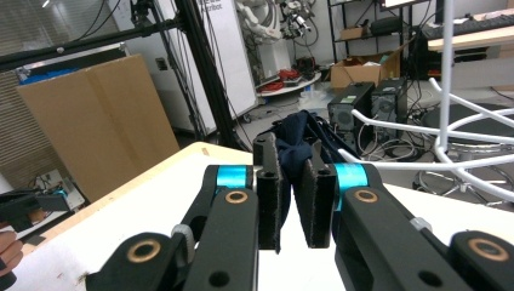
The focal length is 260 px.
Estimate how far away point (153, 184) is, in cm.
61.4
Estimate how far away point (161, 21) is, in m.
1.25
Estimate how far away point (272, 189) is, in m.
0.08
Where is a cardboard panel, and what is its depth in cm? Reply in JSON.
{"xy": [91, 121], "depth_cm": 169.3}
